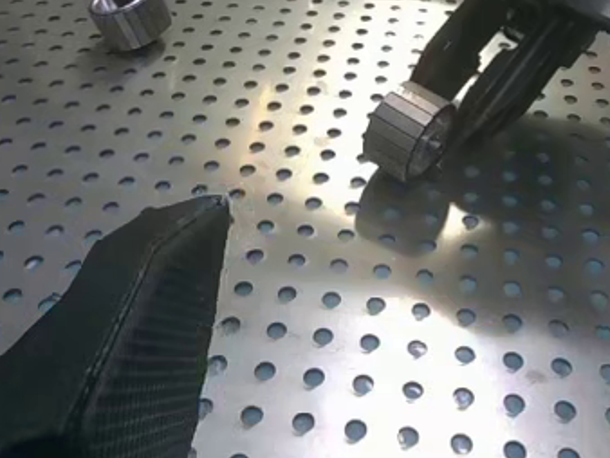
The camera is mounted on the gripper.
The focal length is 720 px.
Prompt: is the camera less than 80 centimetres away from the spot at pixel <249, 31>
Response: Yes.

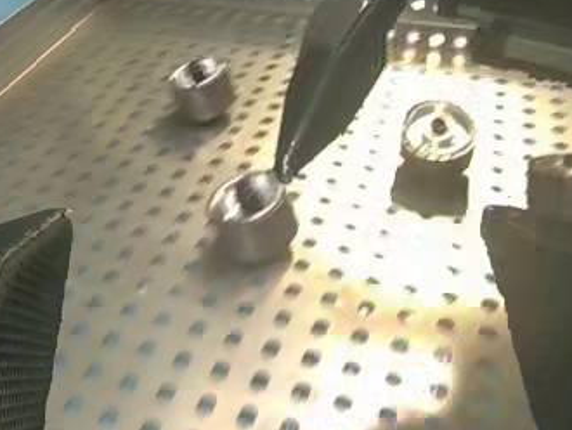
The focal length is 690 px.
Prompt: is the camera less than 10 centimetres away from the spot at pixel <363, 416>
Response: No.

